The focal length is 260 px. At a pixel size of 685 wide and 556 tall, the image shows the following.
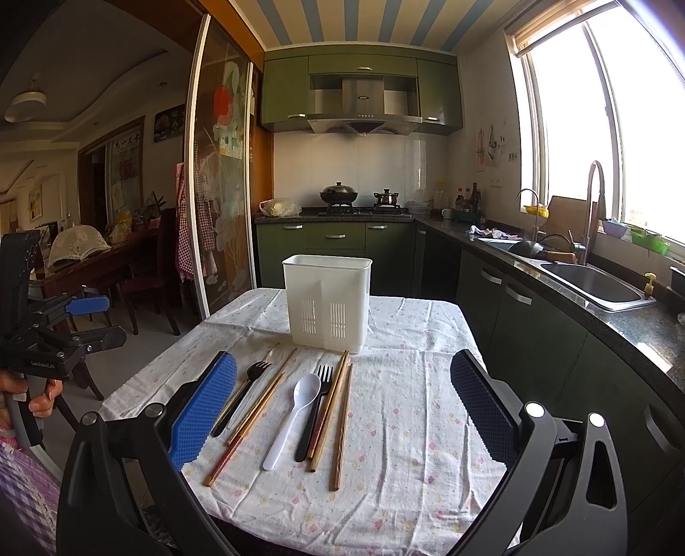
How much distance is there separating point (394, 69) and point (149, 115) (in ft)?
9.266

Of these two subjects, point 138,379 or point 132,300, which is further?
point 132,300

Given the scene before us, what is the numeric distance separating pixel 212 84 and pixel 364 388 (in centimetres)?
169.3

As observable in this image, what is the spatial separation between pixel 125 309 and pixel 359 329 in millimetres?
2835

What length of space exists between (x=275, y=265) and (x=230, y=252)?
0.527 m

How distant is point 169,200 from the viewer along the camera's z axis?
96.09 inches

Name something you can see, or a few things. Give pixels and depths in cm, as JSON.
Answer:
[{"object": "cloth-covered tabletop", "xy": [407, 428], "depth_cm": 28.7}, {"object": "white plastic spoon", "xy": [296, 417], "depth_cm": 30.9}, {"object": "white slotted plastic utensil holder", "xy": [328, 300], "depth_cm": 42.5}]

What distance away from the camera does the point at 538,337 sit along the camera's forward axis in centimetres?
54.9

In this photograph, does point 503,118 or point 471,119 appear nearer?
point 503,118

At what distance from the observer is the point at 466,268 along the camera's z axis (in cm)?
106.7

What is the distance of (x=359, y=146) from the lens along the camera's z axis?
7.465ft

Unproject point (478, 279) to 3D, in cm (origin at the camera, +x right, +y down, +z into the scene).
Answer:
(55.0, -1.1, 95.5)

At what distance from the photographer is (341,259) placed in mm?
459

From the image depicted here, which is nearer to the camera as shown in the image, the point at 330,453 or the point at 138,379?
the point at 330,453

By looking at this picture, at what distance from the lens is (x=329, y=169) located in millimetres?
2358

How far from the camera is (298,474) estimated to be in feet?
0.743

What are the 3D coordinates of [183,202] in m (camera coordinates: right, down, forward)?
(-0.974, -0.501, 1.380)

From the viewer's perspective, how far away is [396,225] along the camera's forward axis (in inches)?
77.66
